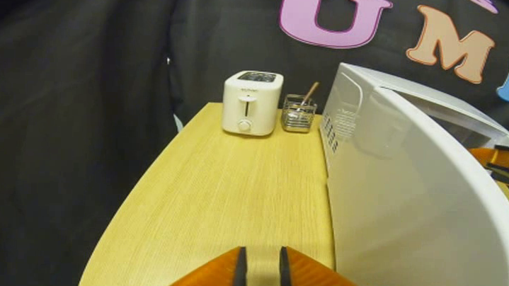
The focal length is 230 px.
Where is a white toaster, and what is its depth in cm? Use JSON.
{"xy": [253, 86], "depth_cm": 44.6}
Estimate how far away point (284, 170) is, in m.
0.45
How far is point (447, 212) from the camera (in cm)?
11.1
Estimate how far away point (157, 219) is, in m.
0.31
